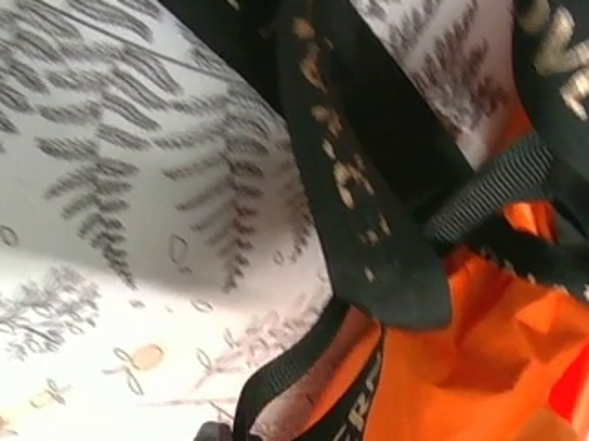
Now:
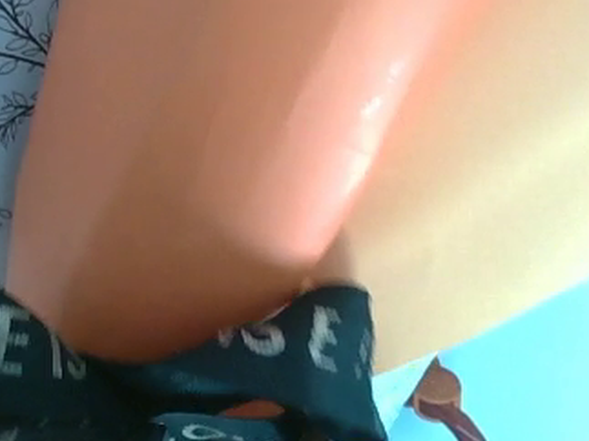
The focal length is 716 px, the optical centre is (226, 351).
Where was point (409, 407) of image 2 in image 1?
out of view
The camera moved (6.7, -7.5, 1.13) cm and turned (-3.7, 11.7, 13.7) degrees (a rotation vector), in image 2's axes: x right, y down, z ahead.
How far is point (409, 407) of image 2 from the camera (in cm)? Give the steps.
Same point in image 1: out of view, so can't triangulate
Depth by eye ≈ 79.7 cm
